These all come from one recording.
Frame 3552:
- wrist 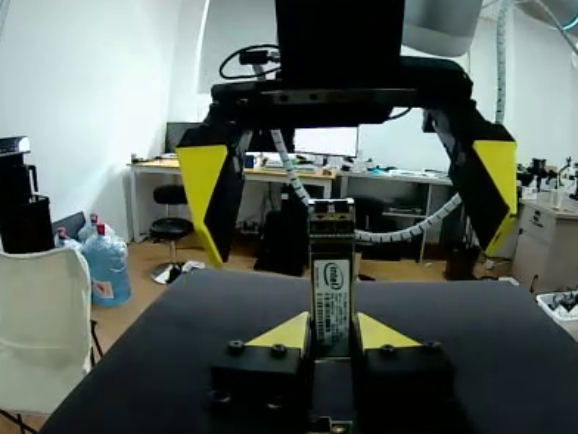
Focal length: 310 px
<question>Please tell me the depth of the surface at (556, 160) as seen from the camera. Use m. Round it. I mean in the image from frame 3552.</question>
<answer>Looking through the camera, the surface at (556, 160) is about 2.3 metres away.</answer>
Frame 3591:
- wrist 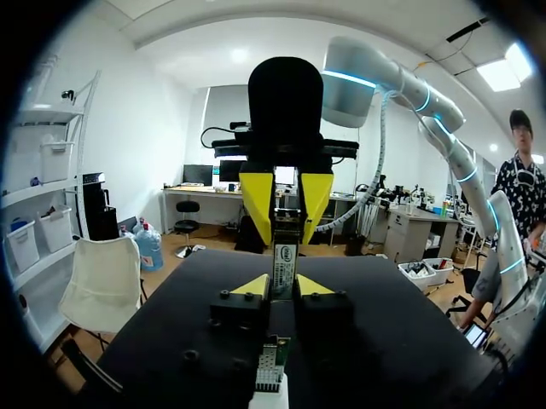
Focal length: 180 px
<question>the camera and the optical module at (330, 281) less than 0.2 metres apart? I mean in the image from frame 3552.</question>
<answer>Yes.</answer>
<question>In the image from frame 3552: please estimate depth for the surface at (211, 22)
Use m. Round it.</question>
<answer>The surface at (211, 22) lies at roughly 2.7 metres from the camera.</answer>
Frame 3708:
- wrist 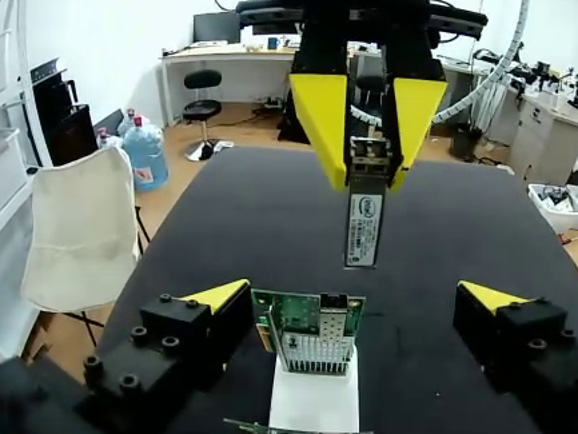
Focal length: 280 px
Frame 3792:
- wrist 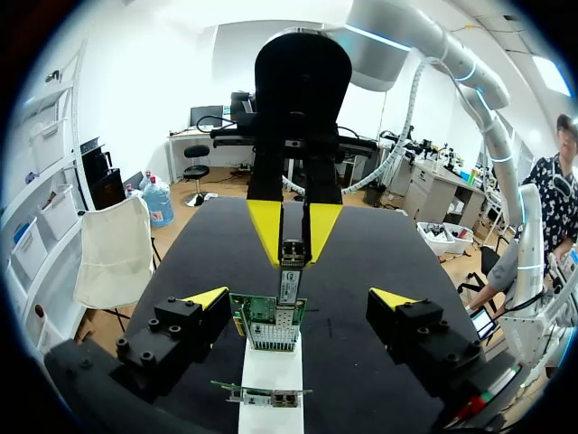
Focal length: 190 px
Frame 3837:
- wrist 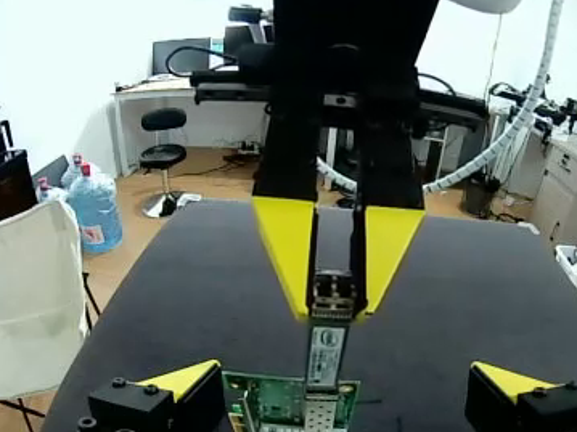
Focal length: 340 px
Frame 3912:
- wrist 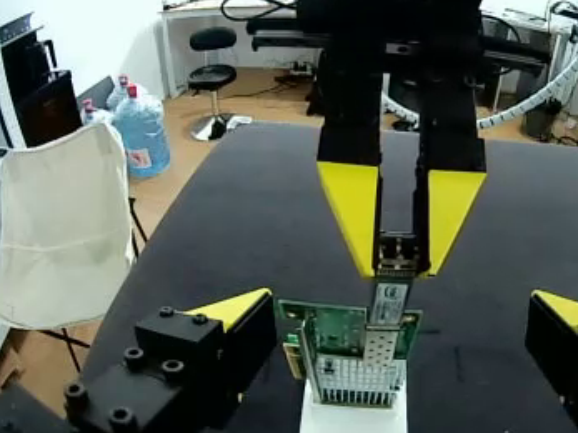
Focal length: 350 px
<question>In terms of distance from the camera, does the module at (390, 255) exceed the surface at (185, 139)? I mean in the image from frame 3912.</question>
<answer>No.</answer>
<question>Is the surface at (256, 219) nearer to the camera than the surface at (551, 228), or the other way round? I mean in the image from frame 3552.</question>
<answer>Of the surface at (551, 228) and the surface at (256, 219), the lower depth value goes to the surface at (551, 228).</answer>
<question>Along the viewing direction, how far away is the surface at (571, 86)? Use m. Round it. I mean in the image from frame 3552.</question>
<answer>The surface at (571, 86) sits 2.0 metres from the camera.</answer>
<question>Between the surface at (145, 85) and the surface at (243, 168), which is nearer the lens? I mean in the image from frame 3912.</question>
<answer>Between the surface at (145, 85) and the surface at (243, 168), the nearer to the camera turns out to be the surface at (243, 168).</answer>
